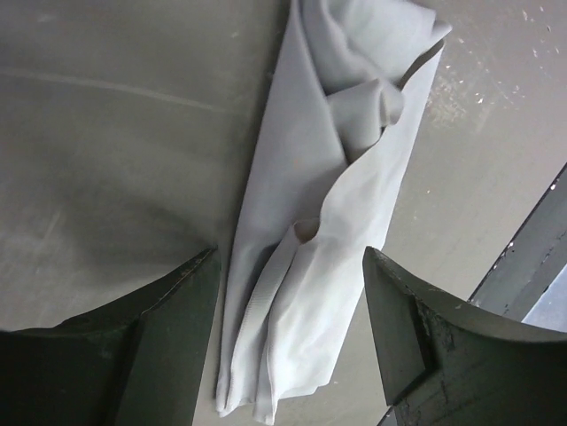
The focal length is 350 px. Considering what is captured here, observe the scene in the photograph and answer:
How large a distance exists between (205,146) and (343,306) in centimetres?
11.7

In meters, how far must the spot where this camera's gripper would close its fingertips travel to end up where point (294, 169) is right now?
0.040

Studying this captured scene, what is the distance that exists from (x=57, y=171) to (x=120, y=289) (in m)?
0.053

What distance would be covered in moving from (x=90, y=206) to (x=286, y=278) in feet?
0.269

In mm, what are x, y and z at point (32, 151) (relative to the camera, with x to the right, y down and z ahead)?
(-77, -19, 103)

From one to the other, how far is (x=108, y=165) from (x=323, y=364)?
170 mm

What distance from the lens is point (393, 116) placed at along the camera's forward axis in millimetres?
128

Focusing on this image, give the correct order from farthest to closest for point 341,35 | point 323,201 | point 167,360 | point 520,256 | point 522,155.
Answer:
point 520,256
point 522,155
point 323,201
point 341,35
point 167,360

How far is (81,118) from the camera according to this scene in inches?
4.15

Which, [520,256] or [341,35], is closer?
[341,35]

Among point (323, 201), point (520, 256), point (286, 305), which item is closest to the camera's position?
point (323, 201)

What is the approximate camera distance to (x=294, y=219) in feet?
0.475

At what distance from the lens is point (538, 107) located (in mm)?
211

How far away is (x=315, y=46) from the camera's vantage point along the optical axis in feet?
0.384

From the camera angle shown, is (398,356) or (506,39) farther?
(506,39)

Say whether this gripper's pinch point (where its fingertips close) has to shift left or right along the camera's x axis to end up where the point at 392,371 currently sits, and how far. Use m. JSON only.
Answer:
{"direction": "right", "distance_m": 0.032}

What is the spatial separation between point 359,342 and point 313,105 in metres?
0.180

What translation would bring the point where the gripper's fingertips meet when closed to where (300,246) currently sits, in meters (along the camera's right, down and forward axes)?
(0.004, -0.006, -0.005)

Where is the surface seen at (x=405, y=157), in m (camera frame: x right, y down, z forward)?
(0.056, -0.027, 0.164)

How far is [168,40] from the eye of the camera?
0.350 ft

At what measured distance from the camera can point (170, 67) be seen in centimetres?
11.0

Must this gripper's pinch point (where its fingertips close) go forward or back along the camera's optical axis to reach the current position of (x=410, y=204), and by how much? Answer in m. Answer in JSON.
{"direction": "forward", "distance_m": 0.048}

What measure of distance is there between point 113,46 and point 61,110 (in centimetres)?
2.5

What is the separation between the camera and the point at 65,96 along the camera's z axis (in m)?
0.101

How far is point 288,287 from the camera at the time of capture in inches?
6.06

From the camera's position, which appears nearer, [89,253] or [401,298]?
[401,298]

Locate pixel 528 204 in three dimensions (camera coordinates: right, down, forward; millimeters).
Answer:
(185, -7, 263)
